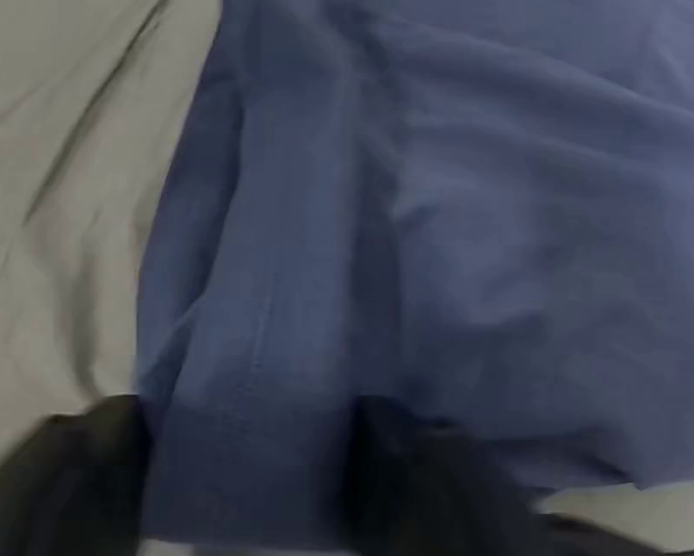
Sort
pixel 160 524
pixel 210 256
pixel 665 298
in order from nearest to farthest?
pixel 160 524 → pixel 210 256 → pixel 665 298

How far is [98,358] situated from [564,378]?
0.428 feet

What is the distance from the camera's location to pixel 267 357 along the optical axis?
0.112 m

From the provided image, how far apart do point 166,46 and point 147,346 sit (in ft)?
0.316

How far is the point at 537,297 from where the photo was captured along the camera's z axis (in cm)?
14.5

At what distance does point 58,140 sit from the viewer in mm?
121

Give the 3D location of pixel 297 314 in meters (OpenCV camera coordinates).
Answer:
(-0.012, 0.009, 0.117)

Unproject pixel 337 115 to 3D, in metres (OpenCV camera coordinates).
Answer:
(-0.002, -0.047, 0.137)

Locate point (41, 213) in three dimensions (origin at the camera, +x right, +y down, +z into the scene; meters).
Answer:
(-0.083, -0.015, 0.115)

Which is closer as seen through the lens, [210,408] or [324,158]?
[210,408]

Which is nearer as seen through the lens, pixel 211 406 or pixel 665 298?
pixel 211 406

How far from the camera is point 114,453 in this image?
0.085 meters

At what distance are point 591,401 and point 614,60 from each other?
147mm

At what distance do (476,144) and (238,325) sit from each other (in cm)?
9.6

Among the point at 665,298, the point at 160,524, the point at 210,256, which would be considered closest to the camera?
the point at 160,524

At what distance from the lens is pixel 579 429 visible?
14.1 cm

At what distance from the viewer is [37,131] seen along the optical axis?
0.394 ft

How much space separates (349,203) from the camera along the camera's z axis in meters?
0.133

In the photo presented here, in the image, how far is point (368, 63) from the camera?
0.503 ft

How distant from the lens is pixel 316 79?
14.0 cm

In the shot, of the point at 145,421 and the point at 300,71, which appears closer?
the point at 145,421

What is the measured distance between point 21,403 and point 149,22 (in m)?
0.127

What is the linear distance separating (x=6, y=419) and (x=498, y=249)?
0.469 ft
